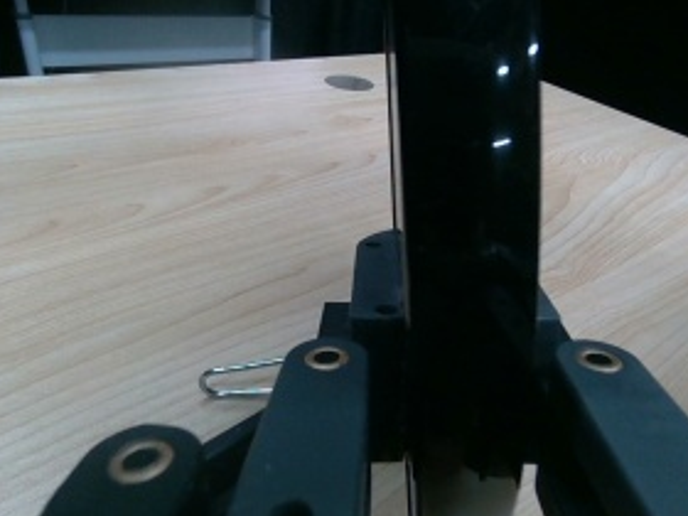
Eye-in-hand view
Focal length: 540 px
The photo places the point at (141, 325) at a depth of 23 centimetres.
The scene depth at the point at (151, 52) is 171 centimetres.
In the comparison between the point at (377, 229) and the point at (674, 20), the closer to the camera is the point at (377, 229).
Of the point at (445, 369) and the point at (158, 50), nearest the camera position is the point at (445, 369).
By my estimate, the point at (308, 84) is 51 centimetres from the camera.
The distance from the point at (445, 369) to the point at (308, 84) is 48 centimetres.
